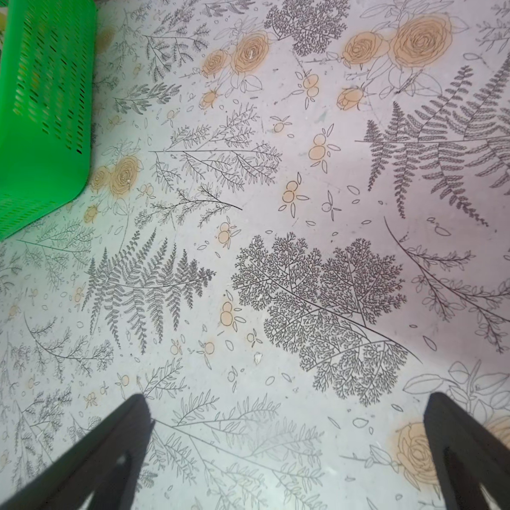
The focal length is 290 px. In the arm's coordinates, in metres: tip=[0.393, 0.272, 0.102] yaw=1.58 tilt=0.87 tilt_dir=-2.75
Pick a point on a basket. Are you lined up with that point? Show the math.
Basket: at (25, 172)
Spot straight below the gripper: (343, 383)
Error right in the picture ≈ -0.269 m
Error up in the picture ≈ 0.165 m
Picture right, in the arm's axes = (cos(yaw), sin(yaw)) = (cos(1.58), sin(1.58)) = (-0.009, 1.000)
Picture up, in the arm's axes = (-sin(yaw), cos(yaw)) = (-1.000, -0.009)
Move = error right × picture right + error up × picture up = -0.269 × (-0.009, 1.000) + 0.165 × (-1.000, -0.009) = (-0.163, -0.270) m
Goal = tip + move = (0.393, 0.272) + (-0.163, -0.270) = (0.230, 0.002) m
Distance to move = √((-0.163)² + (-0.270)²) = 0.315 m
Lined up (within 0.02 m)? 0.315 ≥ 0.02, so no
